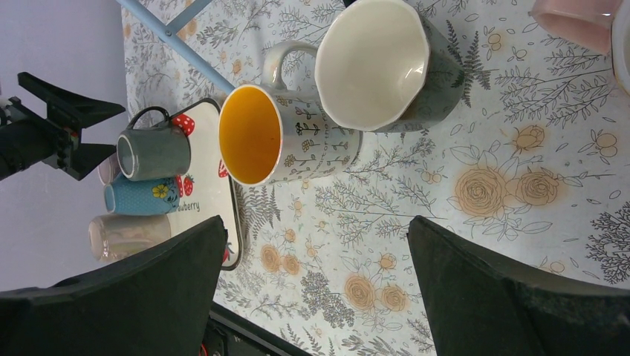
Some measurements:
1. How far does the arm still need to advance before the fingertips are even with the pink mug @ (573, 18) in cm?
about 7.6 centimeters
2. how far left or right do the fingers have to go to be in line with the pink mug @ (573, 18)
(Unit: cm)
right: 12.3 centimeters
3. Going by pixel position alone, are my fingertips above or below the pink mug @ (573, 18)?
below
